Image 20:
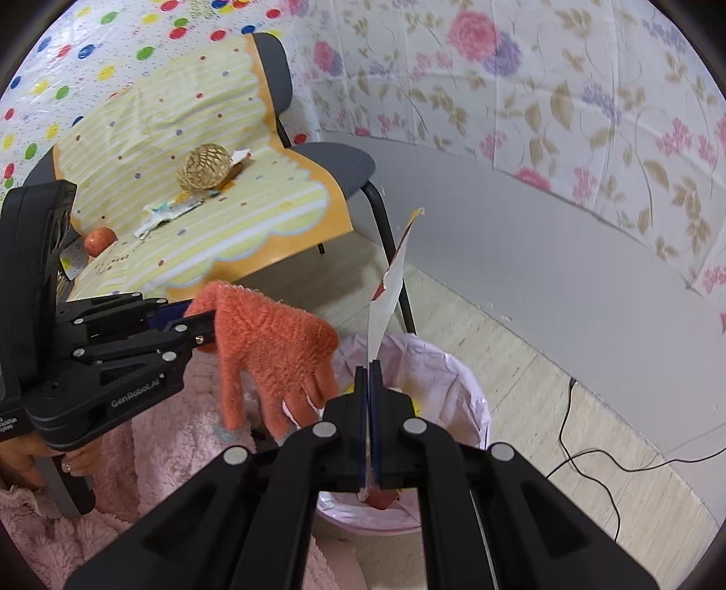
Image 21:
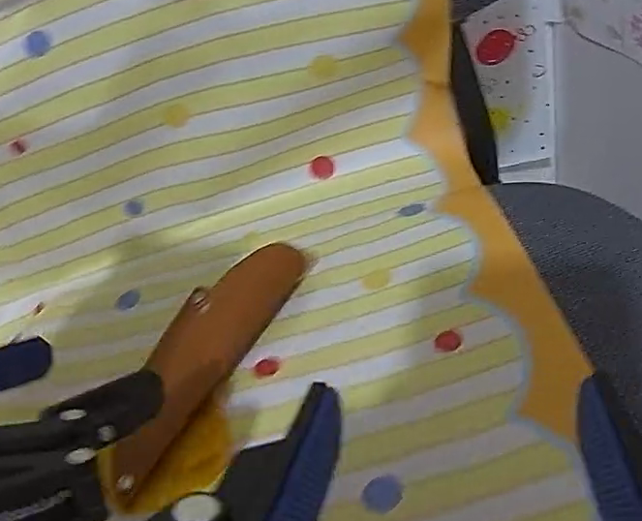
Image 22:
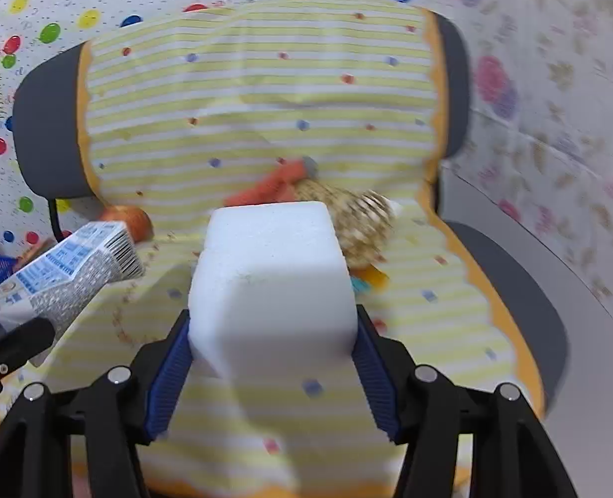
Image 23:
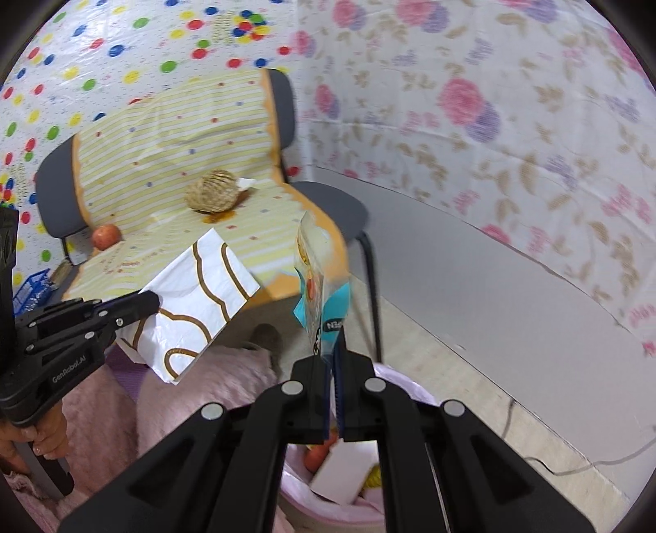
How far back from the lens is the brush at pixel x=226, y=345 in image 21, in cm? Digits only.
27.1
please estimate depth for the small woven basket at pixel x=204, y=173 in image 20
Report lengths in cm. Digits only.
41.1
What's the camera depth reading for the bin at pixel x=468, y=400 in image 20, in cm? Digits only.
33.4
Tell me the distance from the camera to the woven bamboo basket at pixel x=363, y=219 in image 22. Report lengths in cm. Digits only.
33.7
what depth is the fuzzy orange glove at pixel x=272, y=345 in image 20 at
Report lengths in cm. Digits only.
15.9
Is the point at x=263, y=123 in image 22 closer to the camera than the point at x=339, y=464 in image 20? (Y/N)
N
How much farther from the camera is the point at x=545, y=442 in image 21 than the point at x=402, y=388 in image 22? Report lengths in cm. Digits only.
11.3
